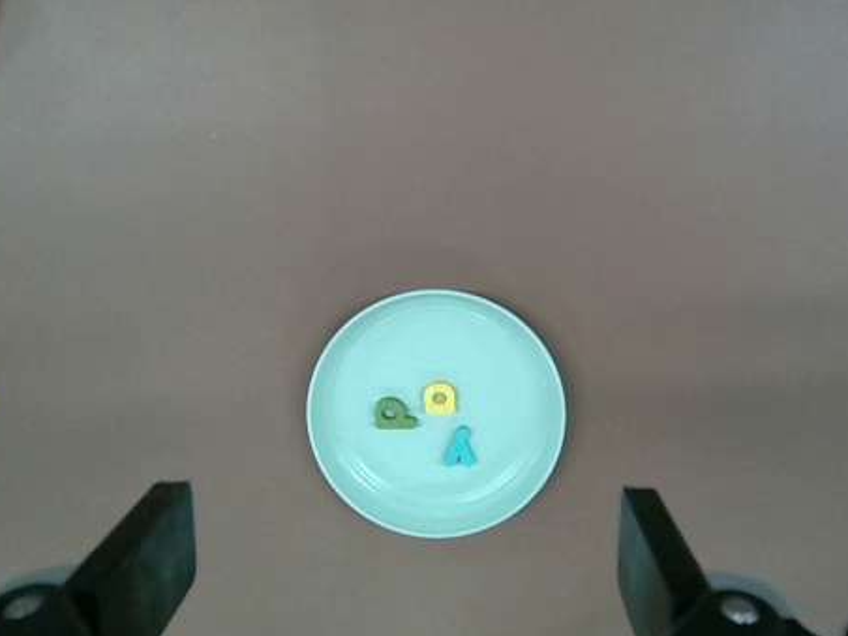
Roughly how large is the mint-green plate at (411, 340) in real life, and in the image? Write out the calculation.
Real size: about 19.7 cm
Edge pixels: (308, 414), (563, 414)
Size in pixels = 563 - 308 = 255 px
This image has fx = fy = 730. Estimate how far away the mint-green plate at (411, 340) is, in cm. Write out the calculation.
Distance from the camera = focal length * real size / size in pixels = 730 * 19.7 / 255 = 56.4 cm
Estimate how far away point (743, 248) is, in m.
0.562
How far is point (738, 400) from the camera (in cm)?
57.7
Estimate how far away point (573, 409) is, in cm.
58.0
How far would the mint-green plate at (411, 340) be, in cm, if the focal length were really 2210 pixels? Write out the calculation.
Distance from the camera = focal length * real size / size in pixels = 2210 * 19.7 / 255 = 170.7 cm
